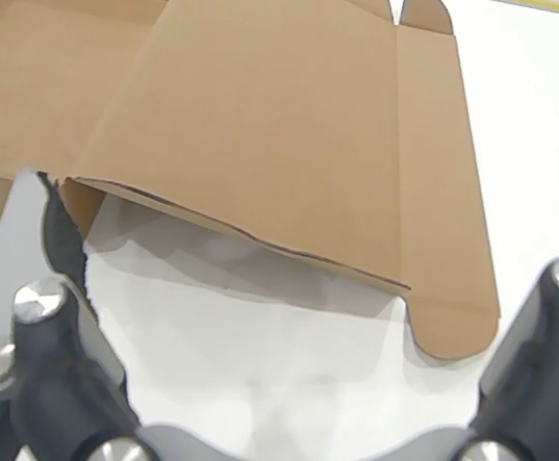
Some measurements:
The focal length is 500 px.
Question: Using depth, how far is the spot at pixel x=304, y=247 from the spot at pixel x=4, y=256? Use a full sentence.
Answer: The distance separating the spot at pixel x=304, y=247 and the spot at pixel x=4, y=256 is roughly 19.7 centimeters.

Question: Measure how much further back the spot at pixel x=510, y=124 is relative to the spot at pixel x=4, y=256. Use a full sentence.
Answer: Subtracting the depth of the spot at pixel x=4, y=256 from that of the spot at pixel x=510, y=124 gives 32.5 centimeters.

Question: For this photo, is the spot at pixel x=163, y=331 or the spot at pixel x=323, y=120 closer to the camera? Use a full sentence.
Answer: In the comparison between the spot at pixel x=163, y=331 and the spot at pixel x=323, y=120, the closer to the camera is the spot at pixel x=163, y=331.

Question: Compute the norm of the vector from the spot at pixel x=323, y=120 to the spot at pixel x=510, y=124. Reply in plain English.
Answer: Straight-line distance, the spot at pixel x=323, y=120 to the spot at pixel x=510, y=124: 18.8 centimeters.

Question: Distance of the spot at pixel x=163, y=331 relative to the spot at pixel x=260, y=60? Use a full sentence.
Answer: As the crow flies, the spot at pixel x=260, y=60 to the spot at pixel x=163, y=331 is 19.9 centimeters.

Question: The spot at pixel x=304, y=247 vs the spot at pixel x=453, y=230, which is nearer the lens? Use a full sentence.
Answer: In the depth comparison of the spot at pixel x=304, y=247 and the spot at pixel x=453, y=230, the closer one is the spot at pixel x=304, y=247.

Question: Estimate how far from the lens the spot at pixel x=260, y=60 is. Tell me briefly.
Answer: The depth of the spot at pixel x=260, y=60 is 36.1 centimeters.

